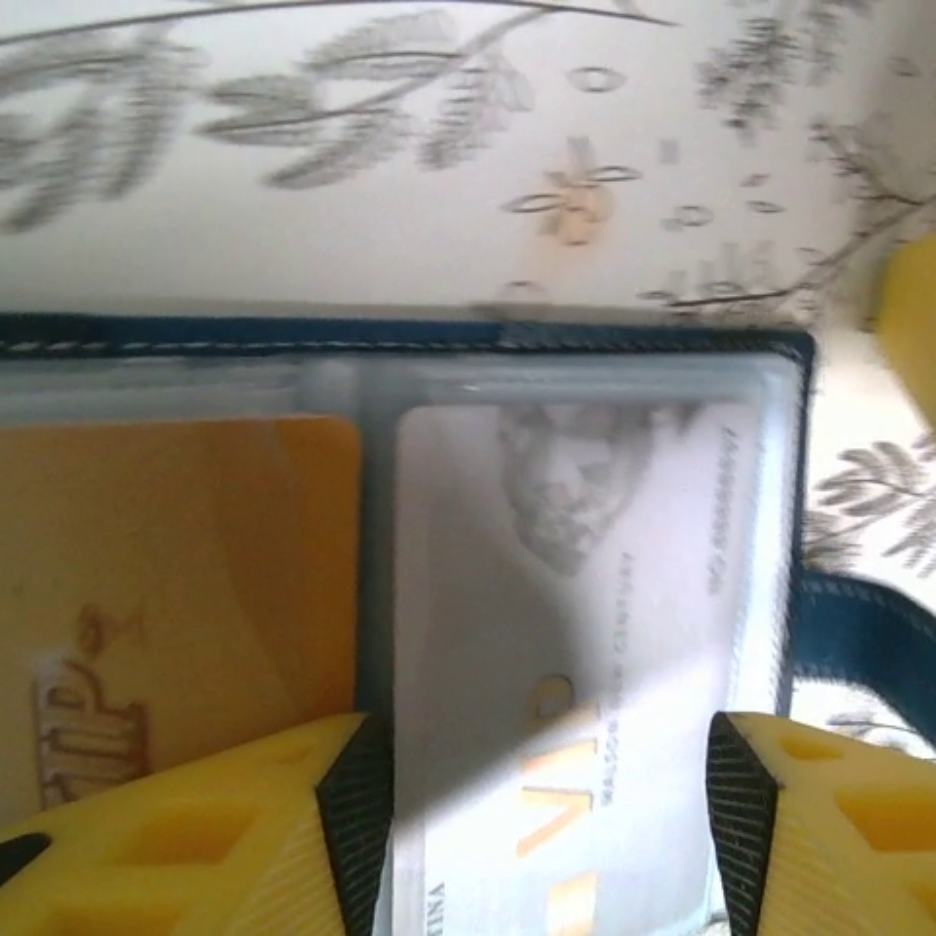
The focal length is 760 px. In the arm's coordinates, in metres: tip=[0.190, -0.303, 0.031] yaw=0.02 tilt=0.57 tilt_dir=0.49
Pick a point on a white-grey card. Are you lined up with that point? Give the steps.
White-grey card: pixel (572, 537)
Spot straight below the gripper: (515, 717)
Error right in the image ~ 0.009 m
Error up in the image ~ 0.024 m
Image right, in the arm's axes = (cos(yaw), sin(yaw)) = (cos(0.02), sin(0.02)) = (1.000, 0.020)
Image up, in the arm's axes = (-sin(yaw), cos(yaw)) = (-0.020, 1.000)
Move = error right * image right + error up * image up = 0.009 * (1.000, 0.020) + 0.024 * (-0.020, 1.000) = (0.009, 0.024) m
Goal = tip + move = (0.190, -0.303) + (0.009, 0.024) = (0.199, -0.279) m
Length of the move = sqrt(0.009**2 + 0.024**2) = 0.026 m
Lined up (within 0.02 m)? 0.026 >= 0.02, so no
